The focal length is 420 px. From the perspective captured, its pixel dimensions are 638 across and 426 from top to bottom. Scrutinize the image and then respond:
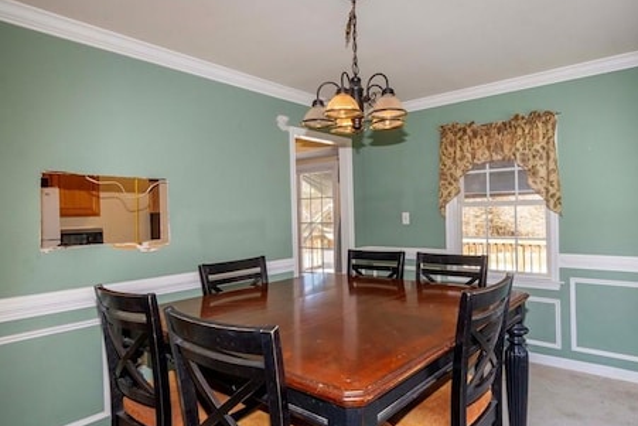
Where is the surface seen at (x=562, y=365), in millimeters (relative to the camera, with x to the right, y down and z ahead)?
(1975, 1237, 3236)

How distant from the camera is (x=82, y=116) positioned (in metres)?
2.55

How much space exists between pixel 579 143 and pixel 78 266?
11.7ft

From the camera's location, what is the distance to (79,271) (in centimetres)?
252

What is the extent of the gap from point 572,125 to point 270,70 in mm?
2398

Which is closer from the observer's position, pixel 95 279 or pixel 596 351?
pixel 95 279

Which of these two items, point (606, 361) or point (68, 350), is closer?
point (68, 350)

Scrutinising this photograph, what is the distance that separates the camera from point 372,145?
4439 mm

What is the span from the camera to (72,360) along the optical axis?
247cm

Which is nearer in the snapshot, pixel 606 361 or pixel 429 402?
pixel 429 402

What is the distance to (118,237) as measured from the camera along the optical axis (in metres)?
3.06

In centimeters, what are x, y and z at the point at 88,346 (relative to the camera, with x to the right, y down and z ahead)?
(-132, 77, 253)

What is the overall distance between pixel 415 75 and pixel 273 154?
1.35 meters

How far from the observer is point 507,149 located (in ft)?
11.3

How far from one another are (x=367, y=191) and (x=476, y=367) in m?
3.09

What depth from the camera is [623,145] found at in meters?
2.95

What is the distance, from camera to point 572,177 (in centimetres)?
320

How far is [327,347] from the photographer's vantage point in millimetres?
1426

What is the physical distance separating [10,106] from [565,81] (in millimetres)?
3677

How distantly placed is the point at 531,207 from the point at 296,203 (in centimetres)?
205

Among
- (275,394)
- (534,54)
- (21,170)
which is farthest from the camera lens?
(534,54)

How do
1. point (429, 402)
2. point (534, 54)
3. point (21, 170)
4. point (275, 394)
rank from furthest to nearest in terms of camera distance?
point (534, 54)
point (21, 170)
point (429, 402)
point (275, 394)

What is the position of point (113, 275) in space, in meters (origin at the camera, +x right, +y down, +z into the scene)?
(-1.24, 0.38, 2.66)
